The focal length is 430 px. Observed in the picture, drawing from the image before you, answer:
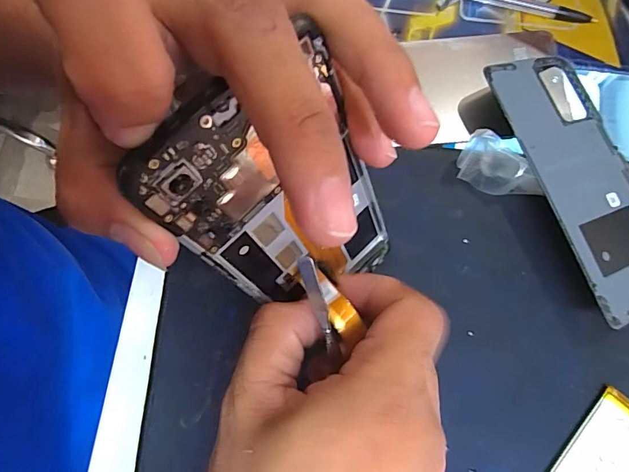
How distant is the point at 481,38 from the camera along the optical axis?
28.0cm

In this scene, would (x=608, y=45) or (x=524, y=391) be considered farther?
(x=608, y=45)

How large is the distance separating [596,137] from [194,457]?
298 mm

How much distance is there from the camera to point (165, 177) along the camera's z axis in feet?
0.385

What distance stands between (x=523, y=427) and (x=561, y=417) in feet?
0.071

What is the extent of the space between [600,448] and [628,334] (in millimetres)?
65

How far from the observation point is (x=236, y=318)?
251 millimetres

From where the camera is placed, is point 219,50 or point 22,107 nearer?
point 219,50

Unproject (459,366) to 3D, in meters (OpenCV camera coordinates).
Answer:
(0.081, 0.073, 0.240)

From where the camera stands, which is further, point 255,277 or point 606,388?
point 606,388

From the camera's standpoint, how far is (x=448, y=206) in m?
0.261

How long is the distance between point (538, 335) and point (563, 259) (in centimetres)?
4.8

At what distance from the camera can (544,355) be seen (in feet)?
0.788

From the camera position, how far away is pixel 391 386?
0.139 meters

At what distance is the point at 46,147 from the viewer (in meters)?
1.322

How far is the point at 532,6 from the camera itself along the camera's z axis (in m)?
0.282

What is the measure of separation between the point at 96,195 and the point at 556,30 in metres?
0.299

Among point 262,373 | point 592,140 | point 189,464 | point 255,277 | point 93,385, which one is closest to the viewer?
point 262,373

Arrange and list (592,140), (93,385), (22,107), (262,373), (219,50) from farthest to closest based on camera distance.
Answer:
1. (22,107)
2. (93,385)
3. (592,140)
4. (262,373)
5. (219,50)

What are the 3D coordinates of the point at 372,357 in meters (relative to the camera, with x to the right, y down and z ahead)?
(0.019, 0.041, 0.146)

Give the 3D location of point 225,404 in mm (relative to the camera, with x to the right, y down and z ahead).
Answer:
(-33, 61, 158)

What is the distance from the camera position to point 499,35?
280 millimetres

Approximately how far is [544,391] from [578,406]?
1.9 cm
